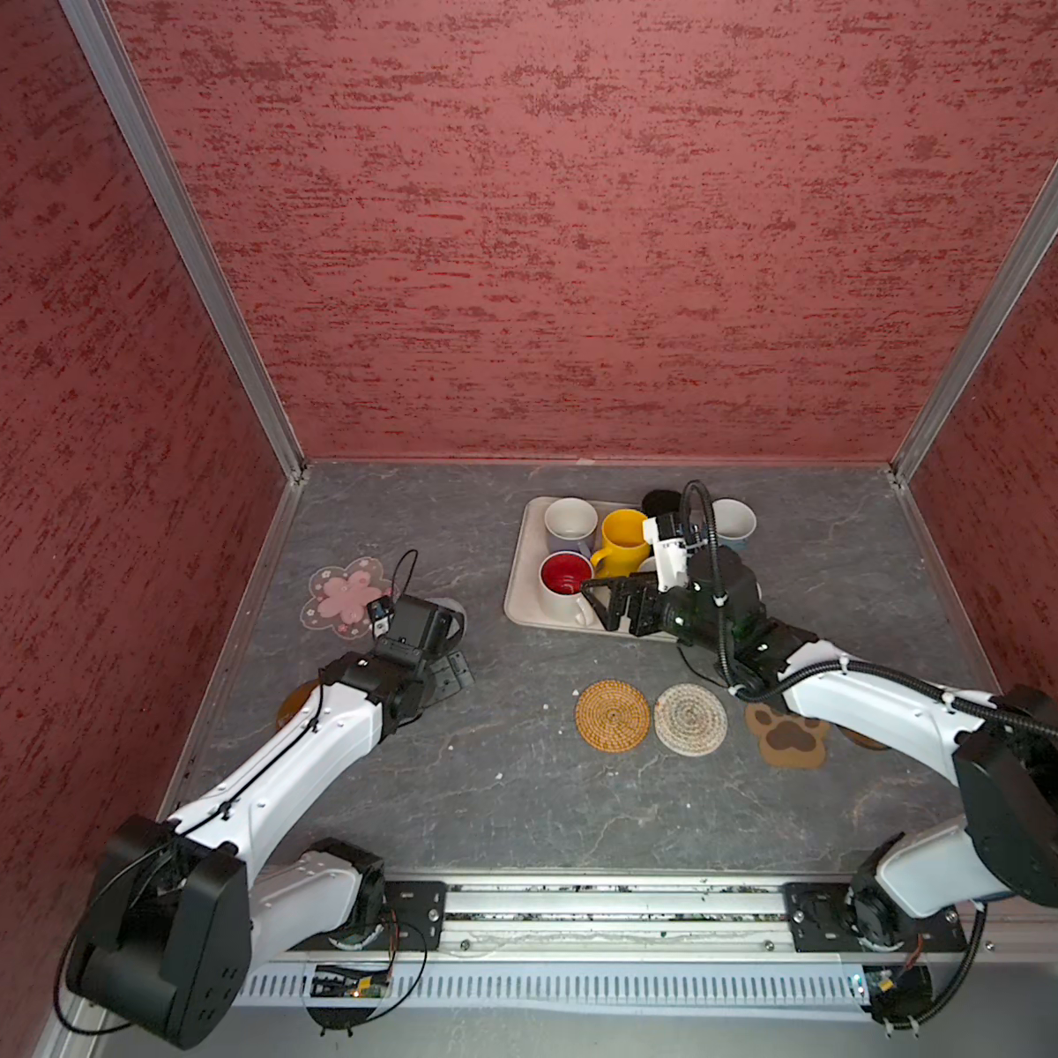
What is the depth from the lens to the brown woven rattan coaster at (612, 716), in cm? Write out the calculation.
Edges: (586, 690), (638, 742)
Real span: about 10.2 cm
Span in pixels = sqrt((638 - 586)^2 + (742 - 690)^2) = 74 px
Focal length: about 640 px
Distance = focal length * real span / span in pixels = 640 * 10.2 / 74 = 88.2 cm
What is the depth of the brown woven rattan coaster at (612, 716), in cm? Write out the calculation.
Edges: (586, 742), (638, 690)
Real span: about 10.6 cm
Span in pixels = sqrt((638 - 586)^2 + (742 - 690)^2) = 74 px
Distance = focal length * real span / span in pixels = 640 * 10.6 / 74 = 91.7 cm
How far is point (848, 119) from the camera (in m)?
0.798
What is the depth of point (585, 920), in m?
0.771
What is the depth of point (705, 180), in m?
0.851
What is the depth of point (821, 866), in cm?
80.3
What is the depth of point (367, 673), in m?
0.612
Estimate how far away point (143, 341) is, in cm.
84.3
